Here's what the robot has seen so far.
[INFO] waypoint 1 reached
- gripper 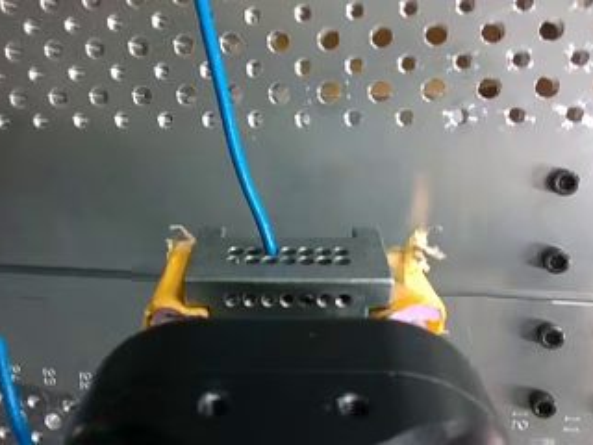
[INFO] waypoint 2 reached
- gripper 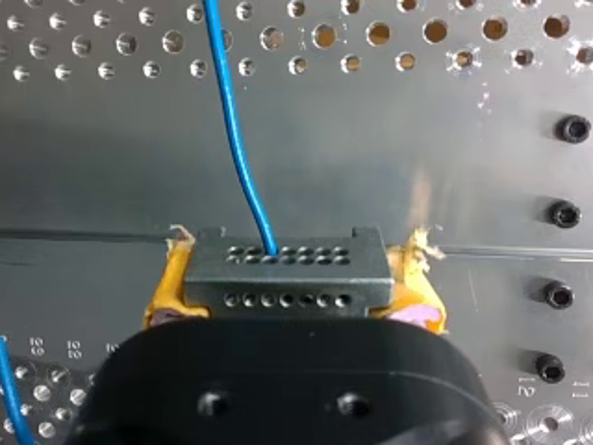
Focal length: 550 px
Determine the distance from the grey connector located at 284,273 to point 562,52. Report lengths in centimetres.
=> roughly 14.0 centimeters
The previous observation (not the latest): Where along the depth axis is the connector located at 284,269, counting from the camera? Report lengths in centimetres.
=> roughly 11.8 centimeters
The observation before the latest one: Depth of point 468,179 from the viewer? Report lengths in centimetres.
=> roughly 21.7 centimeters
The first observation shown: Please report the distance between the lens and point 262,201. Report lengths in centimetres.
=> roughly 23.5 centimeters
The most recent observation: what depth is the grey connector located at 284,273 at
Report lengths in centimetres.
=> roughly 11.6 centimeters
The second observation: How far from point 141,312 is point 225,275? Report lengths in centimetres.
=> roughly 14.7 centimeters
